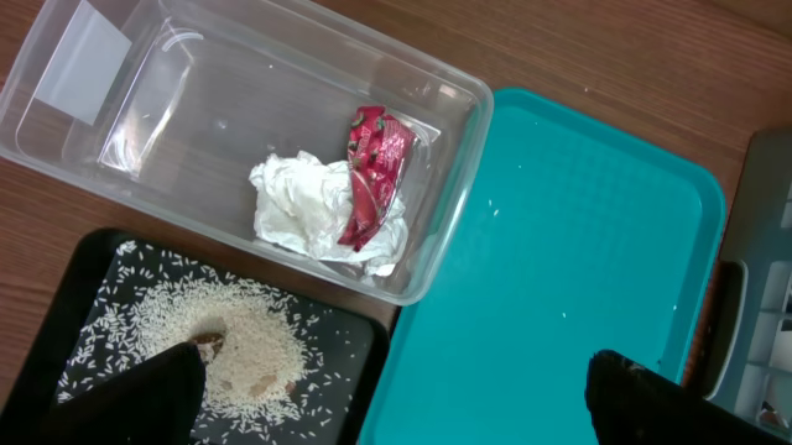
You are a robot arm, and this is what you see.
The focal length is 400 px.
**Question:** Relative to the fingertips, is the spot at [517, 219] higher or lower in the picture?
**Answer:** higher

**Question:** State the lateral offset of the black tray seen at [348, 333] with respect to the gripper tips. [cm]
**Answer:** 4.6 cm left

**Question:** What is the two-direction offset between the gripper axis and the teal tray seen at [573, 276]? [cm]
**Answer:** 18.4 cm right, 16.2 cm down

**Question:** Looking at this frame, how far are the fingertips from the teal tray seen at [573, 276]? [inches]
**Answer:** ~14.7 in

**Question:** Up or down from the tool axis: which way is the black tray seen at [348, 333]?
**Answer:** down

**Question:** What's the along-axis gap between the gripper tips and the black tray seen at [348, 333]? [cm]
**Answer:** ~22.7 cm

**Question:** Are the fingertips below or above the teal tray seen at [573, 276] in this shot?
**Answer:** below

